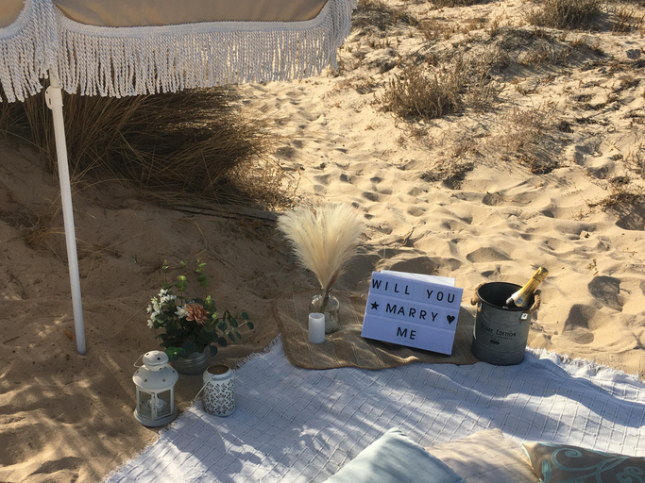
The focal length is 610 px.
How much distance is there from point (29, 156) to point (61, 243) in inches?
27.0

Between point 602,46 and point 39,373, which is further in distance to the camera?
point 602,46

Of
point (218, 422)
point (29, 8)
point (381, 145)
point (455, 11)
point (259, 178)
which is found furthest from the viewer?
point (455, 11)

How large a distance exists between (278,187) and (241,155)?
517 mm

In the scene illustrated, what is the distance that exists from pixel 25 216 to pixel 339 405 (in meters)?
2.11

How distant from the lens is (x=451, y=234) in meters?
4.19

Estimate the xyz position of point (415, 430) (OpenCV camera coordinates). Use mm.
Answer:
(368, 752, 2431)

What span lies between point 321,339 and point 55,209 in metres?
1.71

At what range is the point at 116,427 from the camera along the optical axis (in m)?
2.40

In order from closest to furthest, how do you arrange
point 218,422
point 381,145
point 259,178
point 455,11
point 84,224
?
1. point 218,422
2. point 84,224
3. point 259,178
4. point 381,145
5. point 455,11

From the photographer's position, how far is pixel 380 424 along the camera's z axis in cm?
246

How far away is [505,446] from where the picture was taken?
6.84 feet

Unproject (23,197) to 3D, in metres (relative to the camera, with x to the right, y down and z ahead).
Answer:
(-1.72, -0.25, 3.51)

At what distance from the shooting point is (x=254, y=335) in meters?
3.08

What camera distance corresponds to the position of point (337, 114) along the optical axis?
6.47 metres

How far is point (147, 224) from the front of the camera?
3577 mm

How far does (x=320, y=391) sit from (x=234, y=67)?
139 cm

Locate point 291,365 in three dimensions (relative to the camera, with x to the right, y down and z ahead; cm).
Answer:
(-14, 57, 283)

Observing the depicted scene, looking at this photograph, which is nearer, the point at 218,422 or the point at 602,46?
the point at 218,422

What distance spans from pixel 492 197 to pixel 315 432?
9.62 feet

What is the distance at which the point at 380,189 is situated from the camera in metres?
4.96

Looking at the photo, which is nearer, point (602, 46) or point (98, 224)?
point (98, 224)

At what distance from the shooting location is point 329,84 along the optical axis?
7176 millimetres
